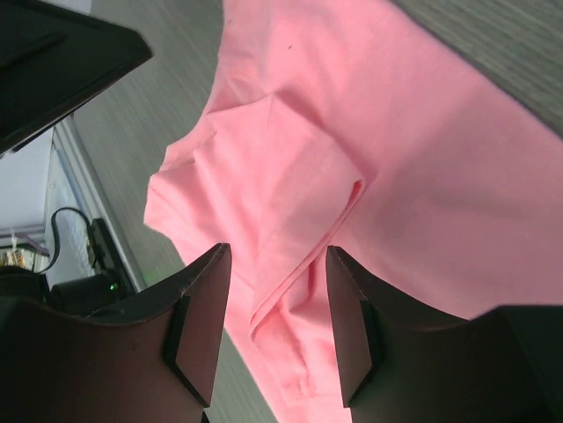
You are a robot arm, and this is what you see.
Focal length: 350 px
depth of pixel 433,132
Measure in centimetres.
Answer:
13.9 cm
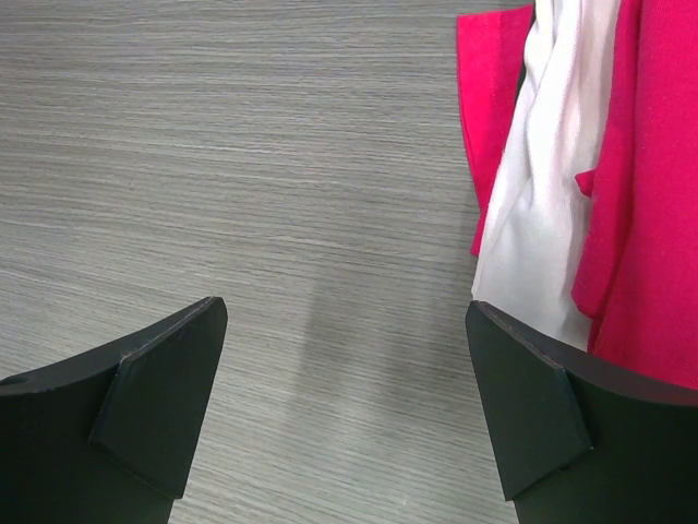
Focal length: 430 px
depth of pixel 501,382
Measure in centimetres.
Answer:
11.7 cm
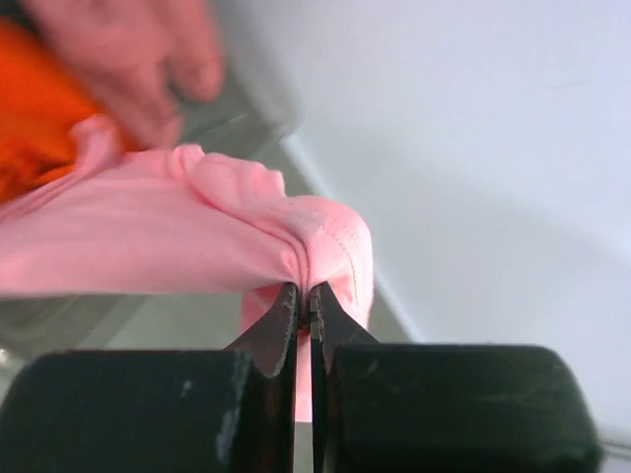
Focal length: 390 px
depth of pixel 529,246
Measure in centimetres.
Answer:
57.9 cm
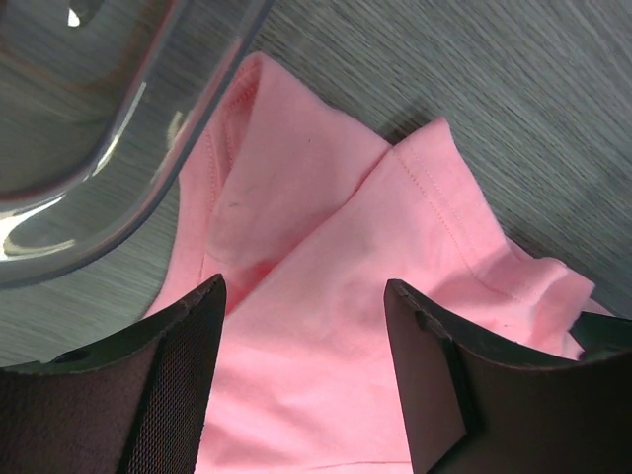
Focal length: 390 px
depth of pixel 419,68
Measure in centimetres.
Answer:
16.0 cm
